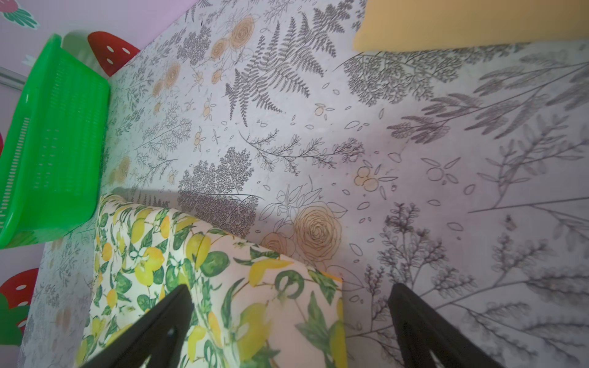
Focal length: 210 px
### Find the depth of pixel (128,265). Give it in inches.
8.7 inches.

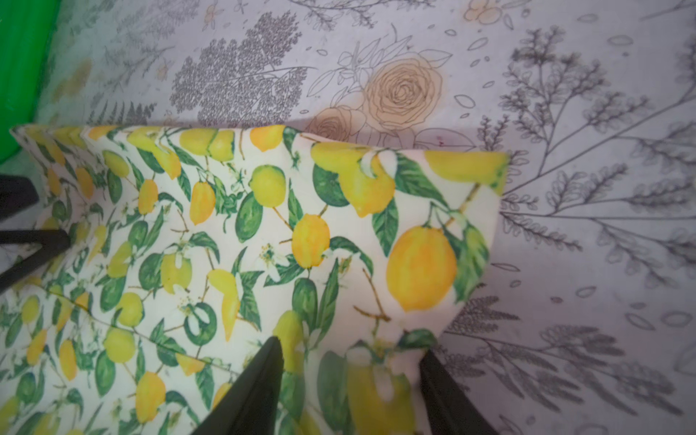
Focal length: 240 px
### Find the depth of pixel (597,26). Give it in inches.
3.9 inches.

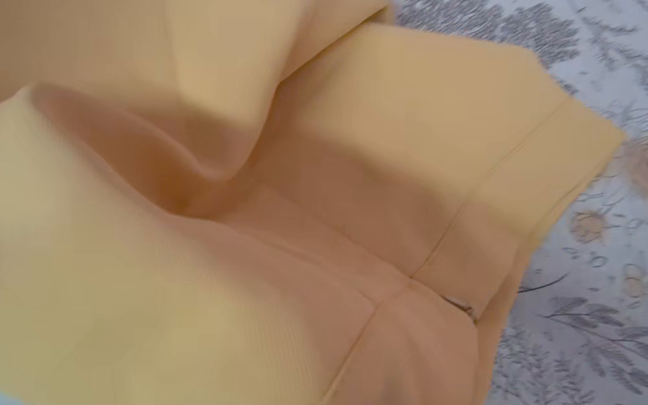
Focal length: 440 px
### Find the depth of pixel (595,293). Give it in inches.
9.4 inches.

